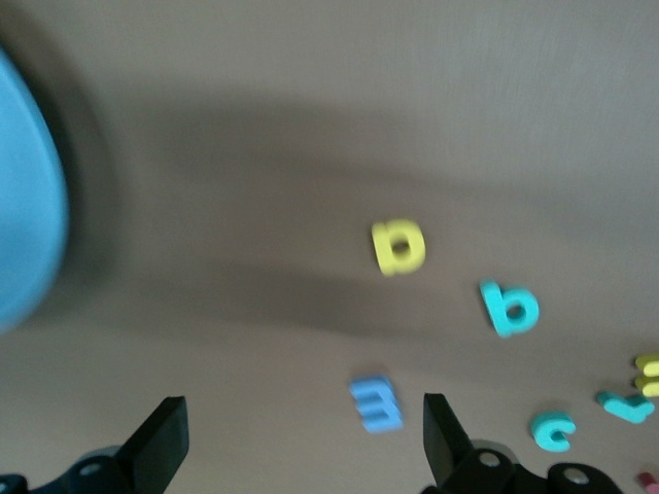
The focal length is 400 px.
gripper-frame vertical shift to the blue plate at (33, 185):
92 mm up
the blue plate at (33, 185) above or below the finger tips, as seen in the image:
above
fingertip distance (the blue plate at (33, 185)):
179 mm
